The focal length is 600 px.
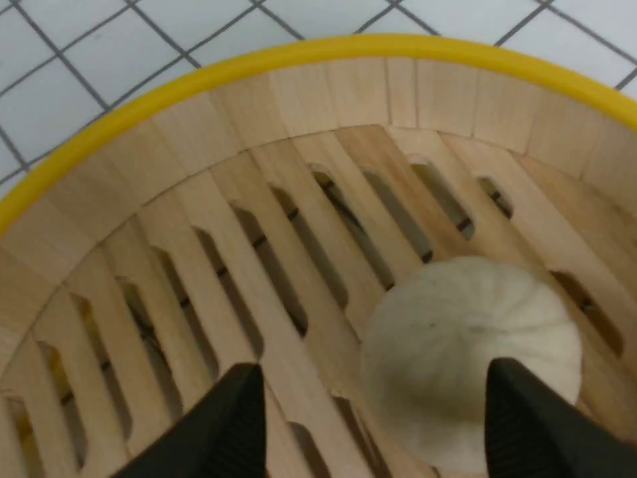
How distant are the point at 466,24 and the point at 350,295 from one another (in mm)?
142

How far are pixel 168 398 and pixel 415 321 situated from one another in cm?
8.4

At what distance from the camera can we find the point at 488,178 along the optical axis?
0.644 ft

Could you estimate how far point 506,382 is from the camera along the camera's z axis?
10.1cm

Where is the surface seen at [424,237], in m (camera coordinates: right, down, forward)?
(0.034, -0.001, 0.192)

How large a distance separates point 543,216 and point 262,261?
0.09 metres

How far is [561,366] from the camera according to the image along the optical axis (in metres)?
0.14

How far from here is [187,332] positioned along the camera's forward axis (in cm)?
19.4

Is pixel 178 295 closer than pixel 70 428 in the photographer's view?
No

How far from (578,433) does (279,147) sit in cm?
15.0

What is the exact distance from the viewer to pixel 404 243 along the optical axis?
19.3cm

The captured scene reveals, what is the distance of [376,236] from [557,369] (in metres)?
0.07

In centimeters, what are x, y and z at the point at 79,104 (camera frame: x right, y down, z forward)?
(-10.7, -6.0, 27.9)

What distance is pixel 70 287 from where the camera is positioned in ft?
0.65

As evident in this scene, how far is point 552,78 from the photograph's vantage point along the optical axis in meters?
0.17

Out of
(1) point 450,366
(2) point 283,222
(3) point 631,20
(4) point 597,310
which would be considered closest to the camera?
(1) point 450,366

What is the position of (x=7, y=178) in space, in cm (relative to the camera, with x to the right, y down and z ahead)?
(-13.3, -2.6, 26.7)

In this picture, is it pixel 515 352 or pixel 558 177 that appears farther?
pixel 558 177

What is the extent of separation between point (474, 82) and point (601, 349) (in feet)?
0.28

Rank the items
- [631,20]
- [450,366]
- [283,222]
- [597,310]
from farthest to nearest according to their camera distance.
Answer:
[631,20], [283,222], [597,310], [450,366]

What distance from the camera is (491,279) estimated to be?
0.490 ft

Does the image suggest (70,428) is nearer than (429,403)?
No

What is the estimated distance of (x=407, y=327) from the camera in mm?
147
